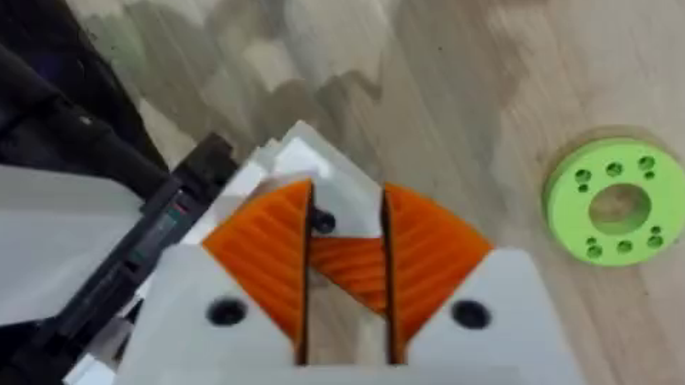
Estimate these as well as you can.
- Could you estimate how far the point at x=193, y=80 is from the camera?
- 36.9 cm
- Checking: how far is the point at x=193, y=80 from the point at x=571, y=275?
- 31.2 cm
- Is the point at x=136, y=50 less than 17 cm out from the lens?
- no
